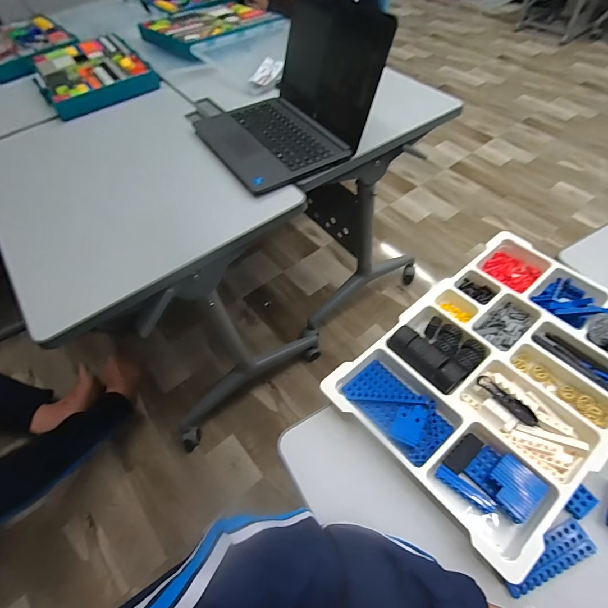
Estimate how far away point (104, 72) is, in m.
0.922
